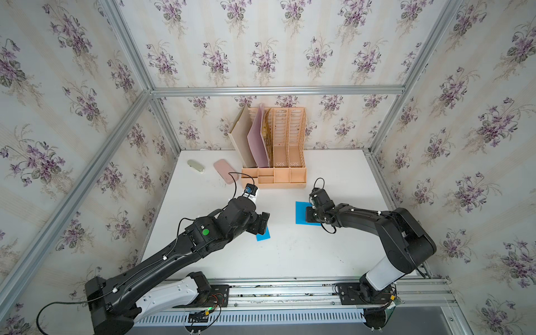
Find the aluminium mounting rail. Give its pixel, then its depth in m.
(282, 294), 0.765 m
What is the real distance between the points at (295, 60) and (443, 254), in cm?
99.5
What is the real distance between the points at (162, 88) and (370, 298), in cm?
119.2
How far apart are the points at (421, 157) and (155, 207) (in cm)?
128.3
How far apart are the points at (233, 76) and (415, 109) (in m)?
0.855
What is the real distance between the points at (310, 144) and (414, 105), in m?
0.544
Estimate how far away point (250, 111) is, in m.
1.086
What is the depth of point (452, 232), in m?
0.769
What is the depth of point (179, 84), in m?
0.967
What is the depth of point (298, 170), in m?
1.022
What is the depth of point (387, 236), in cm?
47.1
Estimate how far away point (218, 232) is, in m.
0.490
